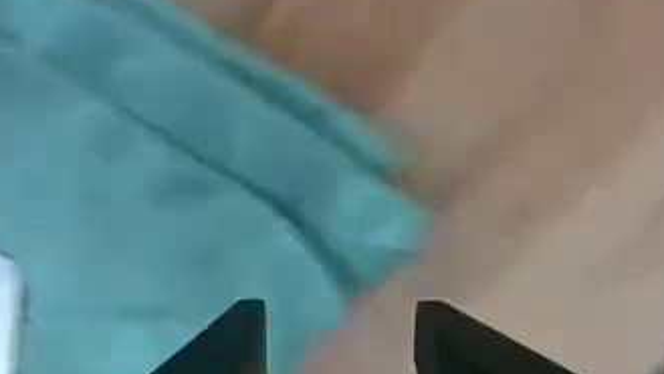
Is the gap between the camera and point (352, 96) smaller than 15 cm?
yes
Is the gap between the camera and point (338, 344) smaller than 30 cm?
yes
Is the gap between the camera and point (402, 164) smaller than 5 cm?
no
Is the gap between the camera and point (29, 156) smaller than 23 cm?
yes
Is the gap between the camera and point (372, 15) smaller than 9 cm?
no
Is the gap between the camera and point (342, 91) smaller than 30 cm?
yes
